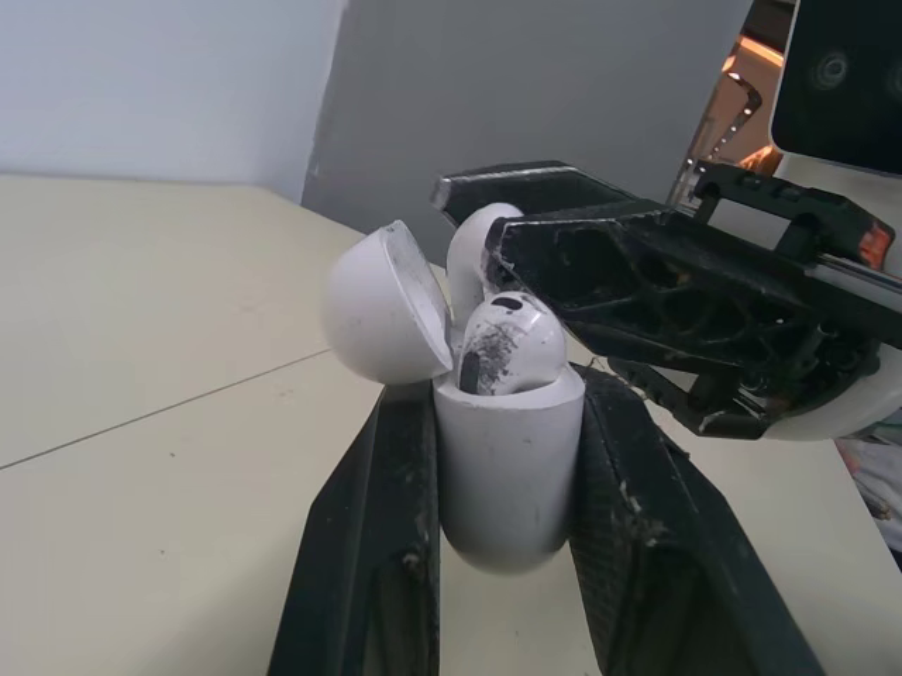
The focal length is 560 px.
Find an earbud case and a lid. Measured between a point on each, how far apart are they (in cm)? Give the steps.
Earbud case: at (508, 472), depth ≈ 6.9 cm
Lid: at (382, 302), depth ≈ 7.1 cm
Difference across the image ≈ 2.7 cm
Depth difference = 7.1 − 6.9 = 0.2 cm
Straight-line distance = √(difference across the image² + depth difference²) = √(2.7² + 0.2²) = 2.7 cm
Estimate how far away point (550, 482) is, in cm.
7.0
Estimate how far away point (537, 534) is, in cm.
7.2
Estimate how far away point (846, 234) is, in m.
0.097
